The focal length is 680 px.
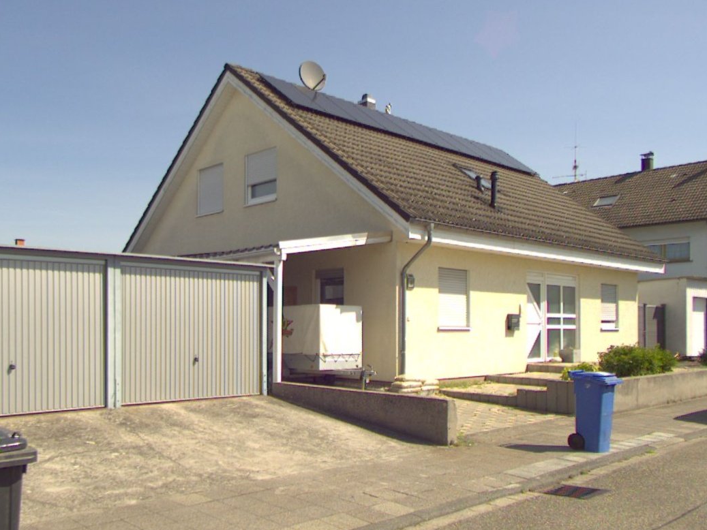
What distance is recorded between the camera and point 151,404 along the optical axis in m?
9.10

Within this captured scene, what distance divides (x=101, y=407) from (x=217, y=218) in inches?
372

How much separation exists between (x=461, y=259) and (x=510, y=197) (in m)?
4.10

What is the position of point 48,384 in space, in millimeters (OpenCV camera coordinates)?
(-3864, 1449, 8049)

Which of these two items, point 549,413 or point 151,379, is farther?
point 549,413

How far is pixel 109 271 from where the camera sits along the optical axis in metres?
8.81

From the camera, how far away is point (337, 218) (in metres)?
14.6

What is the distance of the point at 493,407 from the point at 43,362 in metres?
7.64

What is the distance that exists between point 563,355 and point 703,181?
82.0 feet

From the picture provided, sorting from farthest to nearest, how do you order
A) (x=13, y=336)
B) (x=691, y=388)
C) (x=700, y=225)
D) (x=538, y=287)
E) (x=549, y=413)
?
(x=700, y=225) → (x=538, y=287) → (x=691, y=388) → (x=549, y=413) → (x=13, y=336)

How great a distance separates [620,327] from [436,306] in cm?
881

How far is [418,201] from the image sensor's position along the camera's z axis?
13.8 meters

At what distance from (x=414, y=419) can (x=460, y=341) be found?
20.0 feet

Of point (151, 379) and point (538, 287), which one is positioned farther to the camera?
point (538, 287)

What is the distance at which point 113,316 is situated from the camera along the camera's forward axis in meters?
8.79

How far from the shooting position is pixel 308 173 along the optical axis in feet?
50.2

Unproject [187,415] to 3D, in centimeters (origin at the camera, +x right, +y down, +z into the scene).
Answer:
(-219, 193, 870)

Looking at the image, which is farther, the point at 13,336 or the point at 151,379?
the point at 151,379

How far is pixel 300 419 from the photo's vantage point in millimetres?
9208

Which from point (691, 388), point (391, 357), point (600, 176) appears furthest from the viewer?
point (600, 176)

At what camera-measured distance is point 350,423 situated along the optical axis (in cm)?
934

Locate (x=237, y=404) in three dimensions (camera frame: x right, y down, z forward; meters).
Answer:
(-1.69, 1.97, 9.69)

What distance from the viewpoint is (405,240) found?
13700 millimetres
